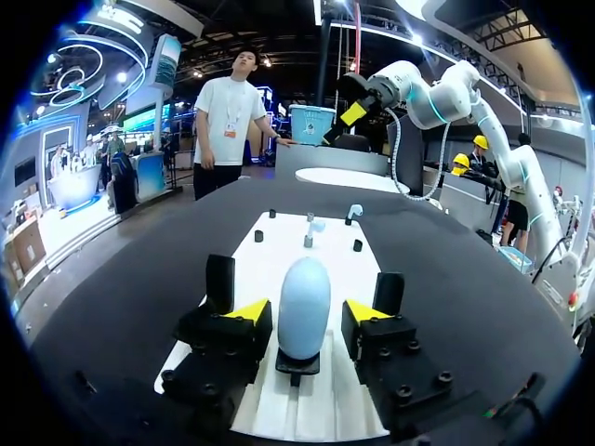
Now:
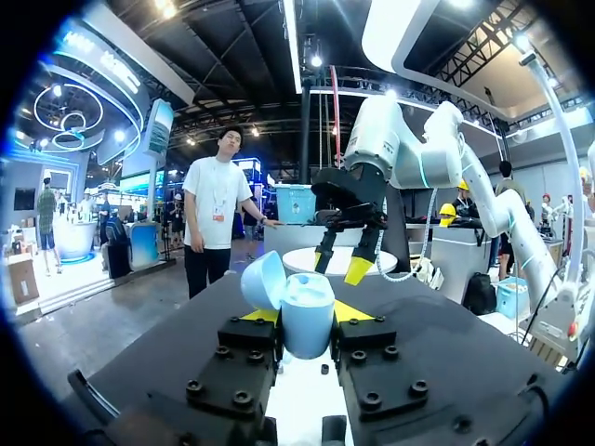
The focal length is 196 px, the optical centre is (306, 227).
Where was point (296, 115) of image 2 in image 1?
[313, 48]
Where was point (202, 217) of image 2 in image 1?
[213, 135]
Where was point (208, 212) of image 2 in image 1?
[220, 129]
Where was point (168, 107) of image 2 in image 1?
[175, 40]
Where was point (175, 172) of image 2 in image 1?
[181, 104]
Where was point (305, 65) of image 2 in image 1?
[327, 0]
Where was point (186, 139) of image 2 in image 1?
[193, 72]
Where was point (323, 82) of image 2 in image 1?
[346, 17]
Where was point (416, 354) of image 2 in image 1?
[442, 253]
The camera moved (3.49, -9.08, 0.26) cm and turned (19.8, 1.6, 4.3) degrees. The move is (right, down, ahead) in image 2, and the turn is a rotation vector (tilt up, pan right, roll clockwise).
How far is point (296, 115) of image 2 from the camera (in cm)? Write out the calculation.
Same point in image 1: (313, 48)
Lens distortion: too large to triangulate
Depth ≈ 507.7 cm
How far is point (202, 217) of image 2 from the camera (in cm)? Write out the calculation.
Same point in image 1: (213, 135)
Lens distortion: too large to triangulate
Depth ≈ 113.4 cm
